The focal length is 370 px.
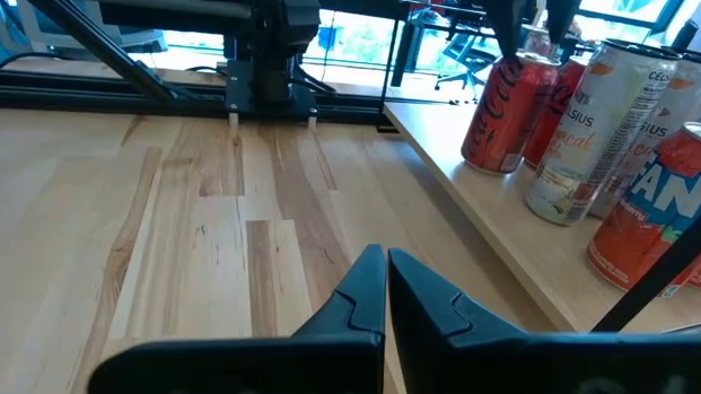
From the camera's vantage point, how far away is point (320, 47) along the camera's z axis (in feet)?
11.40

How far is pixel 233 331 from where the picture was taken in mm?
250

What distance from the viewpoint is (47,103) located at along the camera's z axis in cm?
44.7

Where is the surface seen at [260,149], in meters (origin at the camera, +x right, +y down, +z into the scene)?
(-0.112, -0.059, 0.456)

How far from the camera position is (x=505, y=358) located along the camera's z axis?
0.04 metres

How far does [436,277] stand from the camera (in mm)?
81

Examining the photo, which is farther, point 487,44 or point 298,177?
point 487,44

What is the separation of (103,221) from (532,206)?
388 millimetres

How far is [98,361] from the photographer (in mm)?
219

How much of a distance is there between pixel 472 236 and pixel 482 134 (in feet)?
0.36

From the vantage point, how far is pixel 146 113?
479 mm

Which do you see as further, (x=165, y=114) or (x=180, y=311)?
(x=165, y=114)

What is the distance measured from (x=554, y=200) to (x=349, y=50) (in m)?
3.43

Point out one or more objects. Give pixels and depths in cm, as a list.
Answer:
- pale-wood shelf [500, 238]: 31.0 cm

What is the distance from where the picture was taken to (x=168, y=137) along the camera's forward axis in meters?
0.45

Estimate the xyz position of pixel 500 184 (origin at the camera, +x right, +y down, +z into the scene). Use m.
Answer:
(0.162, -0.013, 0.389)

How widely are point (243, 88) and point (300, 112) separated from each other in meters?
0.10

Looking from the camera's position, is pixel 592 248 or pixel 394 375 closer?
pixel 394 375
